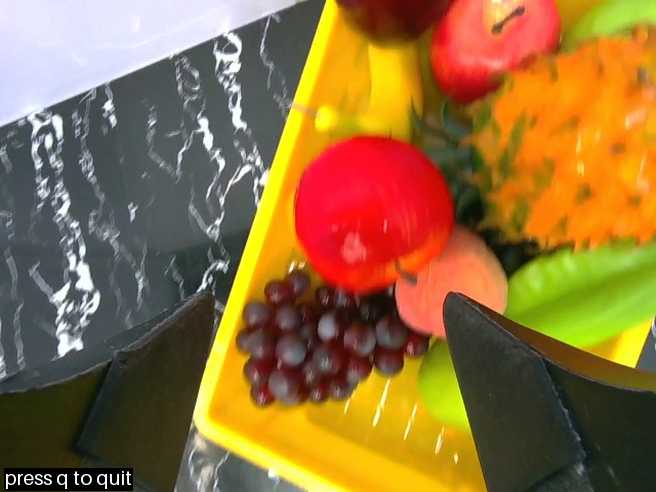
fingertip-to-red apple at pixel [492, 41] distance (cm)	19
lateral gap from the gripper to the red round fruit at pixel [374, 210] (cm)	right by 2
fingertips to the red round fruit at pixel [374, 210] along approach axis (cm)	4
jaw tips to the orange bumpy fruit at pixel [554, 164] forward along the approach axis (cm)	6
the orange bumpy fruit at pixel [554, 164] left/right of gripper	right
